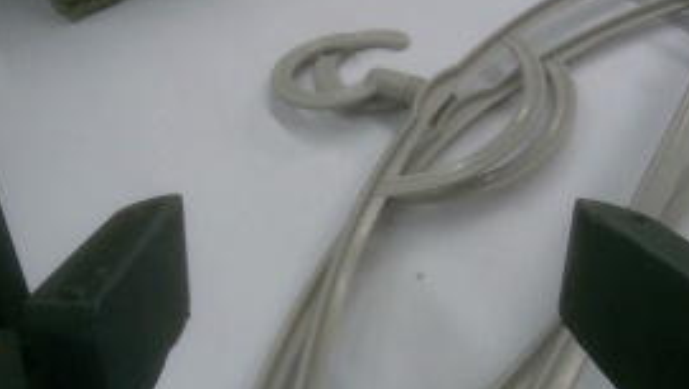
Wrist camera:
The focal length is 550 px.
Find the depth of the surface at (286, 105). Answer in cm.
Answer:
Roughly 28.6 cm.
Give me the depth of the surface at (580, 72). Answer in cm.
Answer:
Roughly 28.6 cm.
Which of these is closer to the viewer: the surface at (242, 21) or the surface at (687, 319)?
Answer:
The surface at (687, 319).
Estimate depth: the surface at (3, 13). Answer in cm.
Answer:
Roughly 35.6 cm.
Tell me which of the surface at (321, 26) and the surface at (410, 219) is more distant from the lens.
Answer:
The surface at (321, 26).
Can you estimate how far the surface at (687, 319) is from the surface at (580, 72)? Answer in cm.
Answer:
Roughly 23.8 cm.
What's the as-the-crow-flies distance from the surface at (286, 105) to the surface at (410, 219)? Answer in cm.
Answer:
Roughly 9.5 cm.
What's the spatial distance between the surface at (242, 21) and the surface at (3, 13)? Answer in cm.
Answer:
Roughly 16.7 cm.
